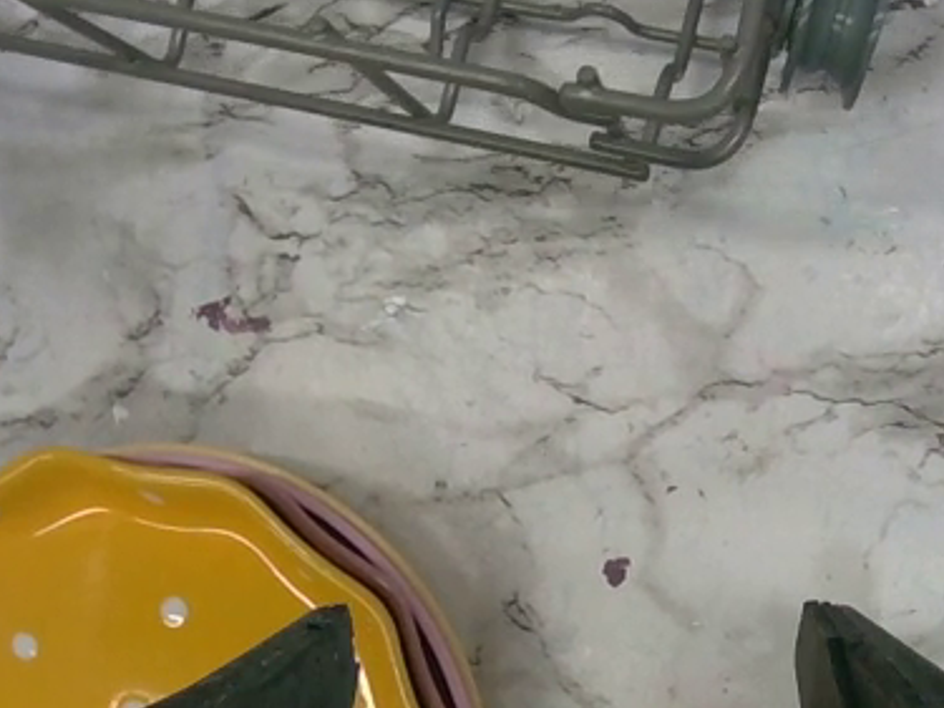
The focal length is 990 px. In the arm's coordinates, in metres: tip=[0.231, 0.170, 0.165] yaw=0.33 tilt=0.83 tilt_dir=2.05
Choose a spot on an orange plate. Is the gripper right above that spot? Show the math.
Orange plate: pixel (21, 608)
Going straight down, the gripper lands at: (685, 540)
Error right in the image ≈ -0.183 m
Error up in the image ≈ -0.015 m
Image right, in the arm's axes = (cos(yaw), sin(yaw)) = (cos(0.33), sin(0.33)) = (0.946, 0.324)
Image up, in the arm's axes = (-sin(yaw), cos(yaw)) = (-0.324, 0.946)
Move = error right × image right + error up × image up = -0.183 × (0.946, 0.324) + (-0.015) × (-0.324, 0.946) = (-0.168, -0.073) m
Target = tip + move = (0.231, 0.170) + (-0.168, -0.073) = (0.063, 0.097) m
Distance to move = √((-0.168)² + (-0.073)²) = 0.183 m
Lined up (within 0.02 m)? 0.183 ≥ 0.02, so no
